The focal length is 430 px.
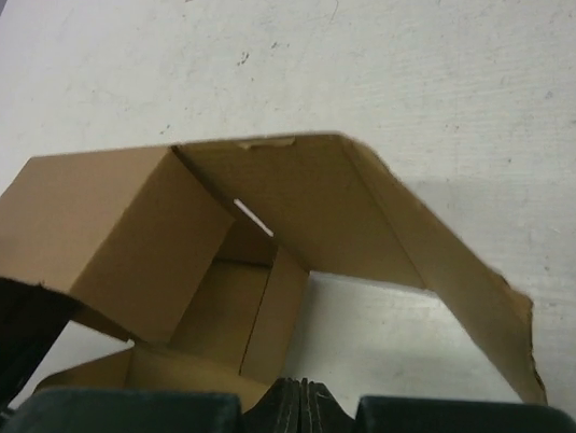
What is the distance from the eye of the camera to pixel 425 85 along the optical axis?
0.694ft

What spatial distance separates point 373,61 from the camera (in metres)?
0.233

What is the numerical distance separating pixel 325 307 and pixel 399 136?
3.62 inches

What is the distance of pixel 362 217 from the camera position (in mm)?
139

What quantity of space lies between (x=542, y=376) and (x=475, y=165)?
0.089 metres

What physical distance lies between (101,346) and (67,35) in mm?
342

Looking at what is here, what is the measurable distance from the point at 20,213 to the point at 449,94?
196 mm

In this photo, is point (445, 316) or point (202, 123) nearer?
point (445, 316)

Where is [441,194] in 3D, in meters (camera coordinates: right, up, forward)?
(0.070, 0.010, 0.190)

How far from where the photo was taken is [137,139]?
32.4cm

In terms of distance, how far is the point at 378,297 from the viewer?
0.190 m

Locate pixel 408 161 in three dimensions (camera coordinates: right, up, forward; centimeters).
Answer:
(5.8, 2.7, 20.4)

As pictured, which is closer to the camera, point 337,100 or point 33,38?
point 337,100

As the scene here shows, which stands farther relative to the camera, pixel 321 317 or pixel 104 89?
pixel 104 89

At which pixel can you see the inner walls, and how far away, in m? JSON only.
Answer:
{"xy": [227, 307], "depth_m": 0.221}

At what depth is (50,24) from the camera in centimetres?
47.9

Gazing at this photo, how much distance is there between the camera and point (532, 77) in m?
0.185

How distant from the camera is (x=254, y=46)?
28.8 cm
